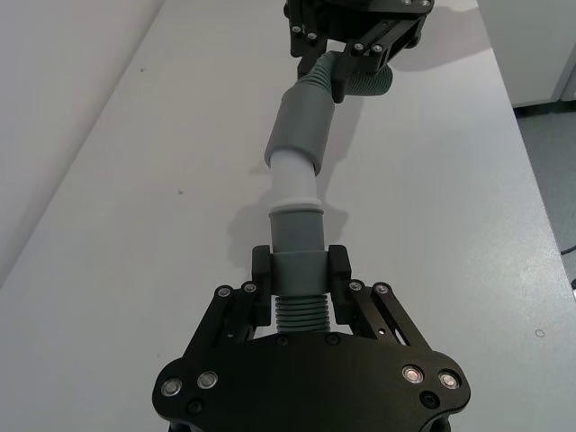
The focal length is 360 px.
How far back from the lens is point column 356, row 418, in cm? I'd estimate 8.7 cm.
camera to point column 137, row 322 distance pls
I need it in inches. I'd estimate 11.9 in.
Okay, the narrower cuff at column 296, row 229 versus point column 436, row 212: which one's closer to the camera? The closer one is the narrower cuff at column 296, row 229.
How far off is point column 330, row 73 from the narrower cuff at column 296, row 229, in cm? I get 9.3 cm.
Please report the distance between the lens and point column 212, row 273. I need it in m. It's 0.314 m away.
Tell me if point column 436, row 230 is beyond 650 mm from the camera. No
